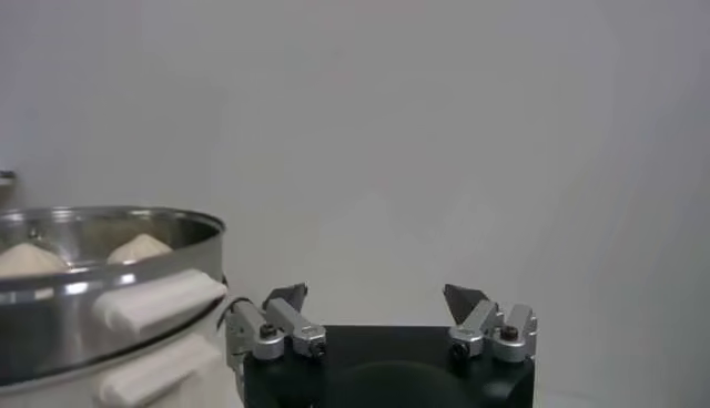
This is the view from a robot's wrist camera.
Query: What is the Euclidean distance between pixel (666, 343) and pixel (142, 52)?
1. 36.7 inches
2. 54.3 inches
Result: 1
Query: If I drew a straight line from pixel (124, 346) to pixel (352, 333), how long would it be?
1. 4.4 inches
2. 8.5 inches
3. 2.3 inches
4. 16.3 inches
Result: 2
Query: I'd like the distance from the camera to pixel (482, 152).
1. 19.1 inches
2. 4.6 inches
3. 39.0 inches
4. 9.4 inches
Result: 1
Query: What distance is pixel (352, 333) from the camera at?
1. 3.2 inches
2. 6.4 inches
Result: 2
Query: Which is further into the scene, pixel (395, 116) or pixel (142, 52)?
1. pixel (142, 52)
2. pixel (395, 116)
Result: 1
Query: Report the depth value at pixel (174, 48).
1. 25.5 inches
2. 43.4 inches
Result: 1
